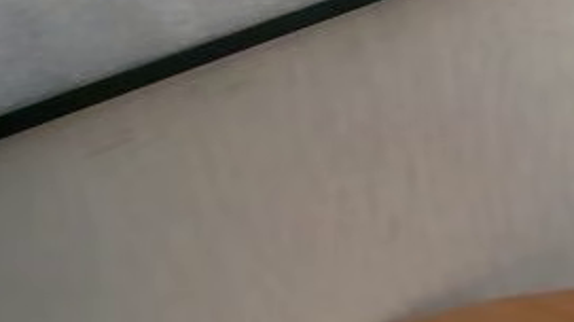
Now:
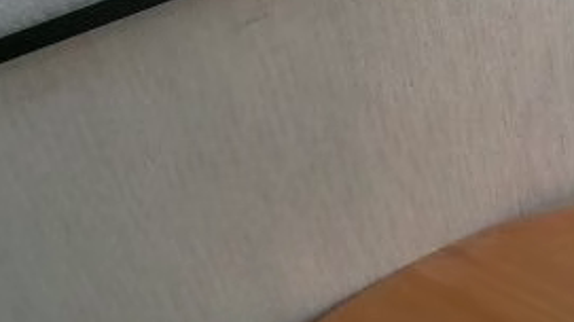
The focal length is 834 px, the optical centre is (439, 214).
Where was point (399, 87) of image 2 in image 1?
[264, 205]
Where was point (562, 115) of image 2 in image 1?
[426, 225]
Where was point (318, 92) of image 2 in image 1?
[183, 213]
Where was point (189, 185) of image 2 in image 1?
[48, 312]
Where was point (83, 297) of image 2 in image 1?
out of view
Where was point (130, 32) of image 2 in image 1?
out of view
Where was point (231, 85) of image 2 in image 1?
[92, 210]
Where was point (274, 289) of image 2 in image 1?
out of view
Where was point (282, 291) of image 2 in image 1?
out of view
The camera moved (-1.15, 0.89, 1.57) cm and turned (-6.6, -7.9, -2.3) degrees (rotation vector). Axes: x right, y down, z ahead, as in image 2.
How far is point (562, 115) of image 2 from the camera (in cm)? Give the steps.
Match in image 1: (426, 225)
Lens distortion: small
Without the rotation = (426, 225) rotated by (6.6, 7.9, 2.3) degrees = (543, 130)
Disparity in x = 543 - 562 = -19 px
Pixels from centre = 543 - 439 = 104 px
Depth = (focal length * move right - pixels from centre * move ahead) / disparity = (834 * (-1.15) - 104 * 1.57) / (-19) = (-959.1 - 163.28) / (-19) = -1122.38 / (-19) = 59.1 cm
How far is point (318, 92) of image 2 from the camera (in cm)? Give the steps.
Match in image 1: (183, 213)
Lens distortion: small
Without the rotation = (183, 213) rotated by (6.6, 7.9, 2.3) degrees = (305, 110)
Disparity in y = 110 - 92 = 18 px
Pixels from centre = 110 - 214 = -104 px
Depth = (focal length * move down - pixels from centre * move ahead) / disparity = (834 * 0.89 - (-104) * 1.57) / 18 = (742.26 - (-163.28)) / 18 = 905.54 / 18 = 50.3 cm
